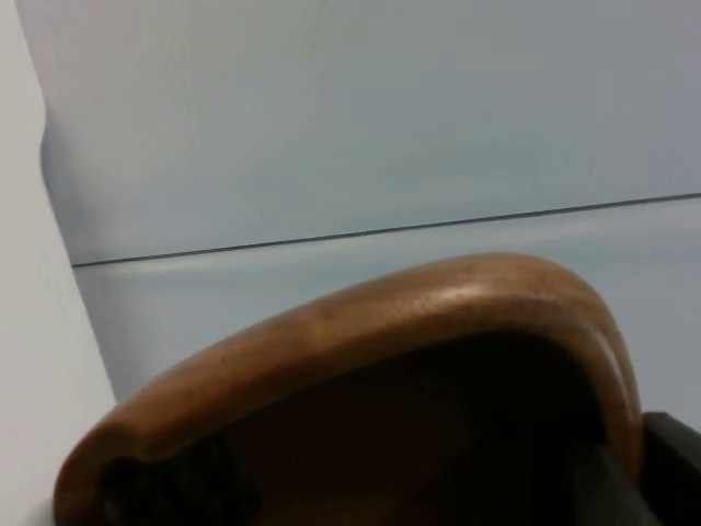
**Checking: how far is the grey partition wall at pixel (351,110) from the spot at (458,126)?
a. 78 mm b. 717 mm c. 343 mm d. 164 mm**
a

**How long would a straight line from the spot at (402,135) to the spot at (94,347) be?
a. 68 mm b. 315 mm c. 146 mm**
b

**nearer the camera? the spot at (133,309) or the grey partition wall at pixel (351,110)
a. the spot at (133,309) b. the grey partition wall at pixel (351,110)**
b

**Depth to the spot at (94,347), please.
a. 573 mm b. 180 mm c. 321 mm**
a

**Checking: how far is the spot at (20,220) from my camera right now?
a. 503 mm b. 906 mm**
a

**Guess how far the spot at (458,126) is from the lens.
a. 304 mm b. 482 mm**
b

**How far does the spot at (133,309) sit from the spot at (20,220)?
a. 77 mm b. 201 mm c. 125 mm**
c

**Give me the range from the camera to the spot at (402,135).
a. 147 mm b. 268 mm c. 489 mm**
c

